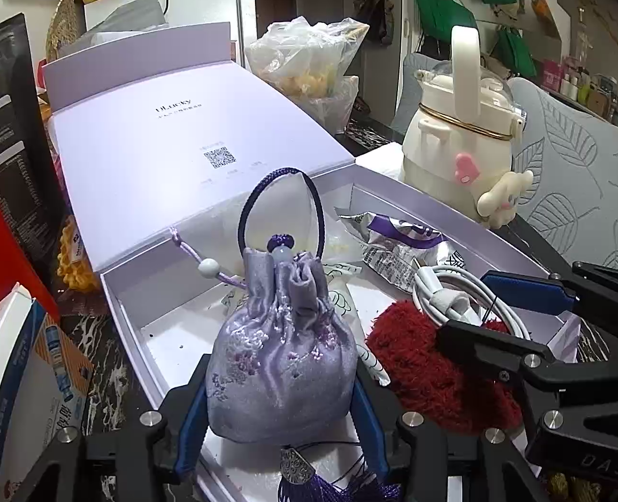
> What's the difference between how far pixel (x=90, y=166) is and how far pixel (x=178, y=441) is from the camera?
107 mm
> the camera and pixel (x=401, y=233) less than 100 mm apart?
No
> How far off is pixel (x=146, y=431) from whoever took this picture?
60 mm
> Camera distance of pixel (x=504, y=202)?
182 mm
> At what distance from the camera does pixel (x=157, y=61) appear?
245 mm
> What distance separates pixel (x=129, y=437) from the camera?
56 mm
